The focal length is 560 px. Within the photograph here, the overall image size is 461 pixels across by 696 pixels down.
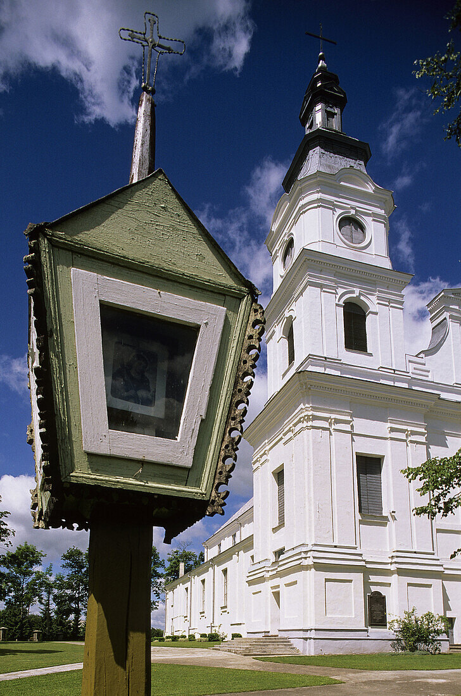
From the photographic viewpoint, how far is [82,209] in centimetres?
166

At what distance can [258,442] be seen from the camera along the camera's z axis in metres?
26.7

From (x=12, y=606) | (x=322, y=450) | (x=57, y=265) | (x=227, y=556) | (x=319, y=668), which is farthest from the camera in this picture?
(x=12, y=606)

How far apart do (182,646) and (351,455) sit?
13319mm

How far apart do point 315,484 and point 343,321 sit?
7.39 meters

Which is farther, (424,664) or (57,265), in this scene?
(424,664)

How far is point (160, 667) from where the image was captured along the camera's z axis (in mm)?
13523

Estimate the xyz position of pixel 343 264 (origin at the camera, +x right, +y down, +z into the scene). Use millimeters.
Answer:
(5037, -3711, 24734)

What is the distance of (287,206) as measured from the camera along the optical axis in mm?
28562

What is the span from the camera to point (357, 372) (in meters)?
23.0

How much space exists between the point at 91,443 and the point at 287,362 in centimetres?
2472

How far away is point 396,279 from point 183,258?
988 inches

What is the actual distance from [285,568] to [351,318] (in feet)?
35.5

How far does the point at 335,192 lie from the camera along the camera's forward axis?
26.8 meters

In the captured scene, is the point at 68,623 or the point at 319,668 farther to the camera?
the point at 68,623

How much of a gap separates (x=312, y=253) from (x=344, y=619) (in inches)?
569

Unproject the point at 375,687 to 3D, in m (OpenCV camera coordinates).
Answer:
(2.60, 6.10, 9.97)

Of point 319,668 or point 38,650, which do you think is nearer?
point 319,668

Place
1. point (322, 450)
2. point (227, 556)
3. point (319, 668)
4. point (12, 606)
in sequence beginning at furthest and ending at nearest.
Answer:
point (12, 606) → point (227, 556) → point (322, 450) → point (319, 668)

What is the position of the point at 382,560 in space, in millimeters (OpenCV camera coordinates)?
(5644, 7931, 20656)

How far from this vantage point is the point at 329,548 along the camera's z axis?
64.8 ft

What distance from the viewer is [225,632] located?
117 ft

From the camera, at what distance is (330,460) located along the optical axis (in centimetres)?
2130
